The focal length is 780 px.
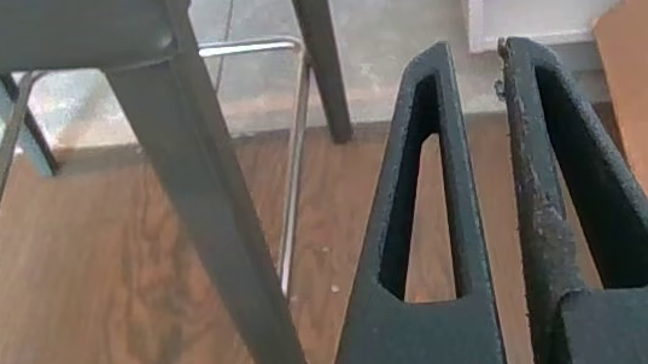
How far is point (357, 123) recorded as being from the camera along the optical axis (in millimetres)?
1046

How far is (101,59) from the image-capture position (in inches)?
14.95

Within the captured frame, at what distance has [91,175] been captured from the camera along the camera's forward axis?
3.483 ft

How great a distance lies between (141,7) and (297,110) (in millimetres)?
686

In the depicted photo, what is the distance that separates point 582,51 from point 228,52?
50.5 centimetres

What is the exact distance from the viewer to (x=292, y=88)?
109.7 cm

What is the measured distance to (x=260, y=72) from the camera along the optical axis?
3.698ft

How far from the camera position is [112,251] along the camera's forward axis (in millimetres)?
983

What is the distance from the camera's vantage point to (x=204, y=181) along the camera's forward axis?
1.490ft

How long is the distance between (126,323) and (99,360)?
0.046m

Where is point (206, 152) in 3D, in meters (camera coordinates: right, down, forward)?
(-0.062, -0.017, 0.437)

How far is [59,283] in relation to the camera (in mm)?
969

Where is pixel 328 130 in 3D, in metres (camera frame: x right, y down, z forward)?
(0.009, -0.069, 1.043)

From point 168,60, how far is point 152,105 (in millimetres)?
35

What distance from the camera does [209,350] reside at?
2.900 ft

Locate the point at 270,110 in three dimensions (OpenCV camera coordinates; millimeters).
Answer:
(-70, -100, 1081)
